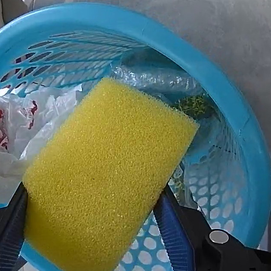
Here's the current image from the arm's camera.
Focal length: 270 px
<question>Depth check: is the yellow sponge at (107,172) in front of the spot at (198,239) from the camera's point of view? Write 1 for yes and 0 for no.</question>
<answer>0</answer>
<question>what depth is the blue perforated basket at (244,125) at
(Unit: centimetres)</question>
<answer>around 12.7 cm</answer>
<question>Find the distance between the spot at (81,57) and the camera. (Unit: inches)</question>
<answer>around 11.1 in</answer>
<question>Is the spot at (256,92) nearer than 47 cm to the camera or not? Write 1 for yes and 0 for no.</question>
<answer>1</answer>
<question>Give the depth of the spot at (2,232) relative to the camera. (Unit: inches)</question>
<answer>around 3.0 in</answer>
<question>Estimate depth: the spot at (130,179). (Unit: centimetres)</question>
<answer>around 10.9 cm</answer>
